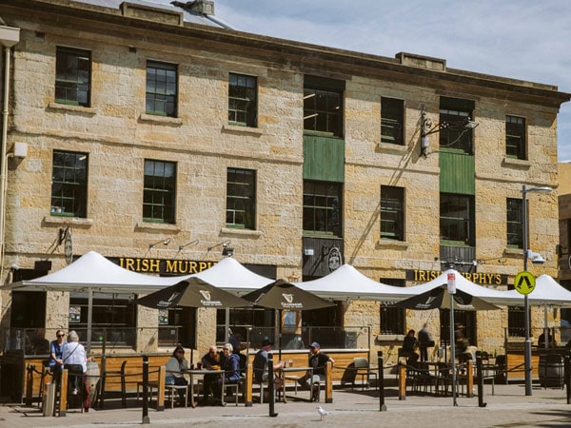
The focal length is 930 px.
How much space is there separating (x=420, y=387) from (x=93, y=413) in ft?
31.4

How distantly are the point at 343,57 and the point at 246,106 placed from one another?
3.72m

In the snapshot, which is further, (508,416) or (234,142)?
(234,142)

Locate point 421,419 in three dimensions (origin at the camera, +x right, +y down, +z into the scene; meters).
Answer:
(2.46, 3.74, 16.80)

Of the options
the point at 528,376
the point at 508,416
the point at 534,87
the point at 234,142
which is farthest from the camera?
the point at 534,87

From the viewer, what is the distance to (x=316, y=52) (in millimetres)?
29484

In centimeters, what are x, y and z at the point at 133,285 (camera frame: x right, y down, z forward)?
(-340, 161, 2073)

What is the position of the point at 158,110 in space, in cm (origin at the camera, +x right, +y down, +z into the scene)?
(-375, -305, 2733)

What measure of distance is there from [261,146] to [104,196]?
17.4ft

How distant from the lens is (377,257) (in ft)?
99.6

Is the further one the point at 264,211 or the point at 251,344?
the point at 264,211

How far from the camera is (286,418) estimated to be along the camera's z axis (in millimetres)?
17000

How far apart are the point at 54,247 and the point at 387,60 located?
1290 centimetres

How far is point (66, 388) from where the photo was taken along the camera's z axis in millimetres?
17375

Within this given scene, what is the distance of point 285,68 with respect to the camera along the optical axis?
2927 centimetres

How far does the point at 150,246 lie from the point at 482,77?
13750 millimetres

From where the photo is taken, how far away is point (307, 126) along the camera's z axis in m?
29.9

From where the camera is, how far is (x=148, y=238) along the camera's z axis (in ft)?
87.1

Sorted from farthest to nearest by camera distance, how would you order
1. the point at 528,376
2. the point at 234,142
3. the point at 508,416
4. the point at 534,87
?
the point at 534,87, the point at 234,142, the point at 528,376, the point at 508,416

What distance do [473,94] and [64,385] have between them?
20233 millimetres

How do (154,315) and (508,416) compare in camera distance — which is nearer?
(508,416)

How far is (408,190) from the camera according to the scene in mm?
31141

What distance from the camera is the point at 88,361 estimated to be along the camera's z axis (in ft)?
64.7
